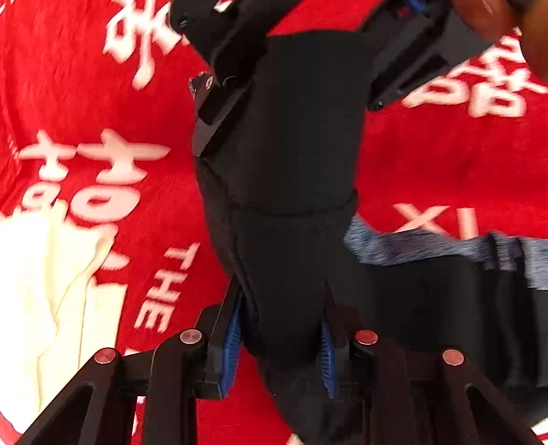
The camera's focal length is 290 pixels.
Is the point at column 57, row 310 in front of the point at column 223, row 417, as seen from the camera? (yes/no) No
How much greater is the camera distance to the point at column 73, row 24 than to the point at column 406, row 310? Round it. My estimate is 4 centimeters.
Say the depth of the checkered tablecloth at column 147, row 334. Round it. I'd need a view that shows the checkered tablecloth, and this one doesn't.
Is the point at column 151, row 422 further away from the camera than the red blanket at column 59, row 87? (yes/no) No
